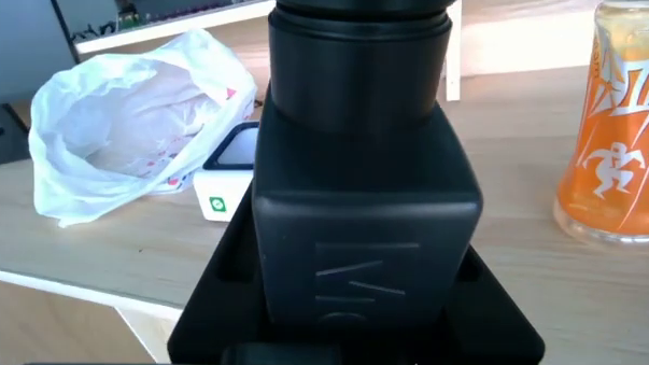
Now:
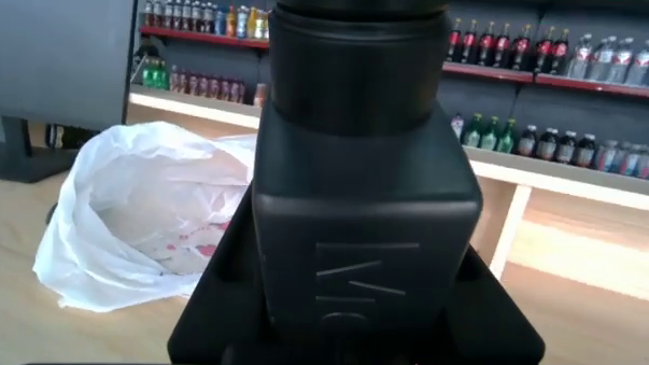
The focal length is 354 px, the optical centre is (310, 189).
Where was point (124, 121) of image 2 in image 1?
hidden
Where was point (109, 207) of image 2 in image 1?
[94, 150]
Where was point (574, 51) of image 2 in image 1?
out of view
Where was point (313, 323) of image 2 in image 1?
on the gripper
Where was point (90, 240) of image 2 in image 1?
[73, 175]
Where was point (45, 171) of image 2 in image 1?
hidden
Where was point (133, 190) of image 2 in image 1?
[109, 129]
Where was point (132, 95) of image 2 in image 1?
[79, 47]
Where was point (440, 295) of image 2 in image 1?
on the gripper
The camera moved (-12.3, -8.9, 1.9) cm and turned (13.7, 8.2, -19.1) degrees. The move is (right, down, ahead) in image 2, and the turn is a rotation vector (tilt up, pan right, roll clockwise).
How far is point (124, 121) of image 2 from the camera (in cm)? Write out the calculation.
In image 1: hidden, so can't triangulate
Depth by eye ≈ 67.3 cm
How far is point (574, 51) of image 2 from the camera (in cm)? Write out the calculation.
In image 1: out of view, so can't triangulate
Depth by eye ≈ 188.3 cm
